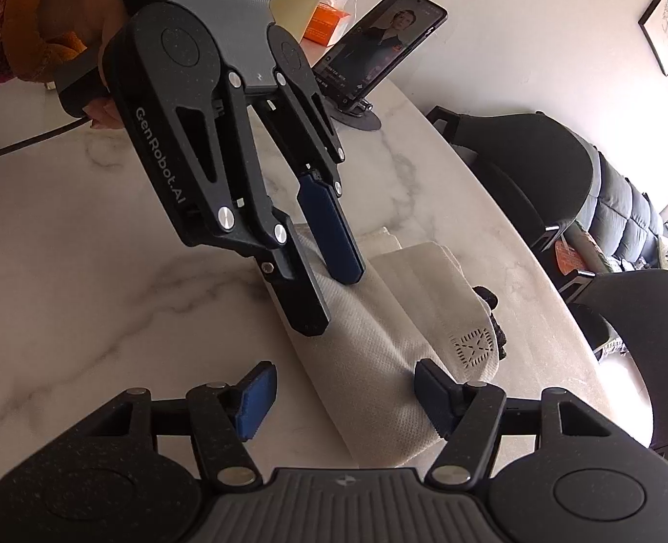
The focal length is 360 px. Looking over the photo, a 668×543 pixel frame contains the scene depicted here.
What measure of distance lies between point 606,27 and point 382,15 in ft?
4.089

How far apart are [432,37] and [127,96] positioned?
100.9 cm

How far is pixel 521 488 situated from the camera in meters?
0.046

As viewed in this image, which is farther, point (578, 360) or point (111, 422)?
point (578, 360)

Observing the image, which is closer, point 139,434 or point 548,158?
point 139,434

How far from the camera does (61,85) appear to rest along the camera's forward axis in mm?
141

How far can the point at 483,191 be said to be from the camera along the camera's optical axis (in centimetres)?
43.1

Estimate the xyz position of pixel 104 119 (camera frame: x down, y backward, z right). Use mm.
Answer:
(-82, -155, -124)

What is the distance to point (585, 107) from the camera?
1.189 meters

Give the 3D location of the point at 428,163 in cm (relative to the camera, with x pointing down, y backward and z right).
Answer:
(-12.8, -41.1, 11.1)

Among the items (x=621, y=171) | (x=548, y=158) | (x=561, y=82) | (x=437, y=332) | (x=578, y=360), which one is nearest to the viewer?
(x=437, y=332)

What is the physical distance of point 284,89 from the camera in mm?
161

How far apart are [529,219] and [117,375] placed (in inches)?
44.73

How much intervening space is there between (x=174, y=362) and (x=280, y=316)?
0.060 meters

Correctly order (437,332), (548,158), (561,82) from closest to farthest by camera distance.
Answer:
(437,332) → (548,158) → (561,82)

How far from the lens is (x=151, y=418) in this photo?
0.267 ft

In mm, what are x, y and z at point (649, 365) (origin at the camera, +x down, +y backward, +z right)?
(238, -662, 824)

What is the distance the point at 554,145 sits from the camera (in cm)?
92.3

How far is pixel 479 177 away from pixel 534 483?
1.303 metres

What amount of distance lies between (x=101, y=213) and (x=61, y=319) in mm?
76

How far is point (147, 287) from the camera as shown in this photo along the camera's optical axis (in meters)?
0.173

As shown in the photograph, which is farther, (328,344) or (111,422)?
(328,344)

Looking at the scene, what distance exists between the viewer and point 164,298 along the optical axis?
17.4 centimetres
